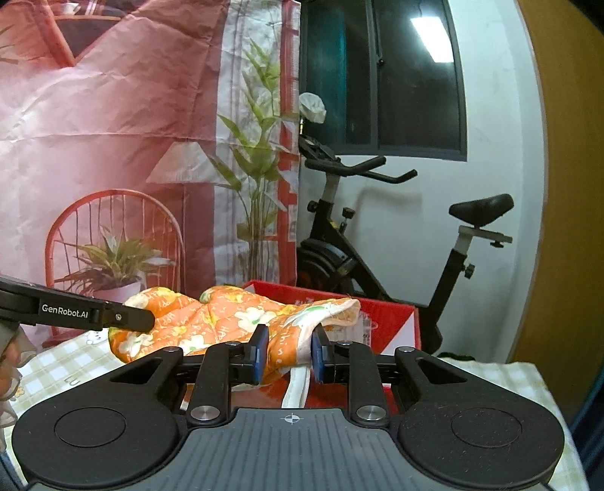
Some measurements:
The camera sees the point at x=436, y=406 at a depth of 0.054 m.
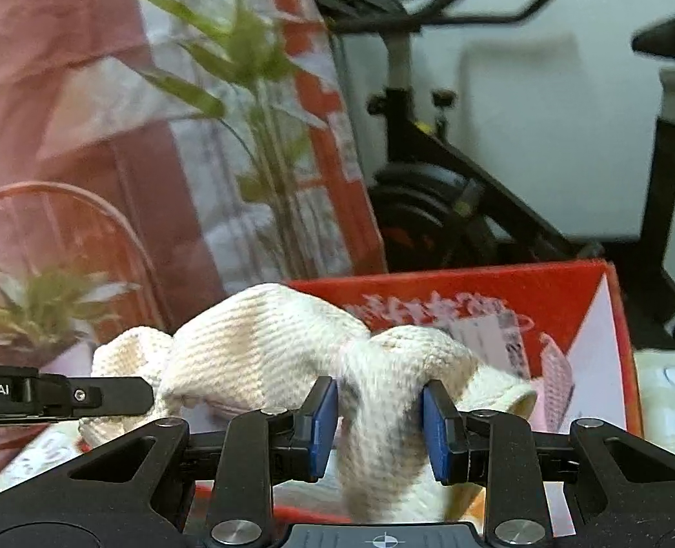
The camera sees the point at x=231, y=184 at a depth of 0.819 m.
